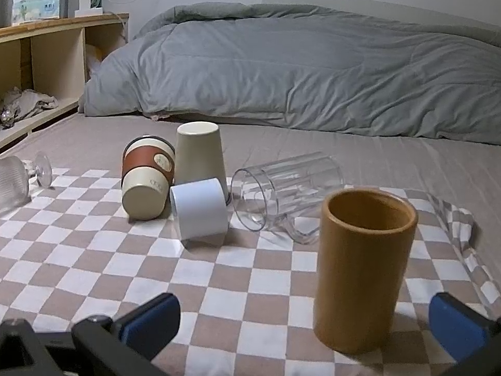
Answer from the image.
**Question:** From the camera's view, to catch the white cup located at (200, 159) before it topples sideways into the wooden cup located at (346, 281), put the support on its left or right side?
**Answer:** right

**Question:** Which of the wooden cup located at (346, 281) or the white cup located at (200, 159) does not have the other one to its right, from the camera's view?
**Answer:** the wooden cup

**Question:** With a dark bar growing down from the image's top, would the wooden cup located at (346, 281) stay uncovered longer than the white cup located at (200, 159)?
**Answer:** yes

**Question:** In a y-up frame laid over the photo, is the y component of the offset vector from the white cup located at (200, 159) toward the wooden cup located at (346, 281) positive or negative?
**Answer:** negative

